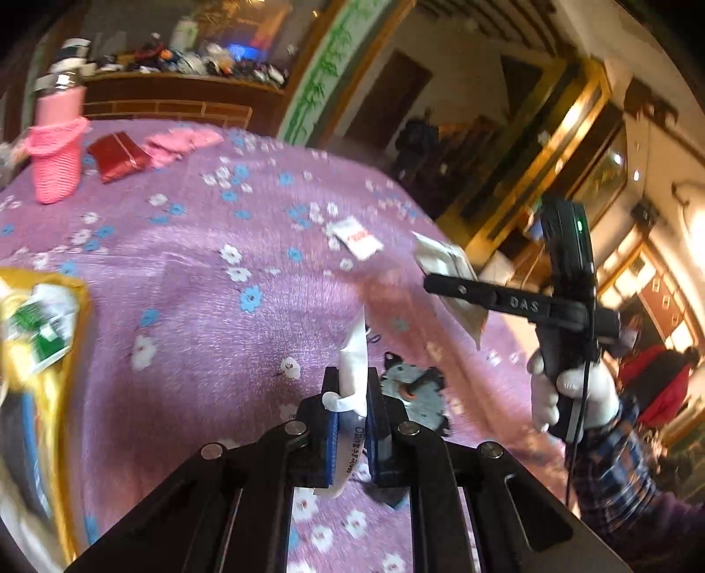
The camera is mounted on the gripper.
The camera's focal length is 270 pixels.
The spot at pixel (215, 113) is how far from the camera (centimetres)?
approximately 77.1 centimetres
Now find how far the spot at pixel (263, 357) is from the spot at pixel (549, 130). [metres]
approximately 2.259 metres
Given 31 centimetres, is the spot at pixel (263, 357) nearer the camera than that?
yes
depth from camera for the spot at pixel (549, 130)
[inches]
approximately 48.9 inches
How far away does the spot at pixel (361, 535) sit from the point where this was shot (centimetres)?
approximately 13.9 centimetres
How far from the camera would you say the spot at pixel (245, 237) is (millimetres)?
approximately 287 millimetres
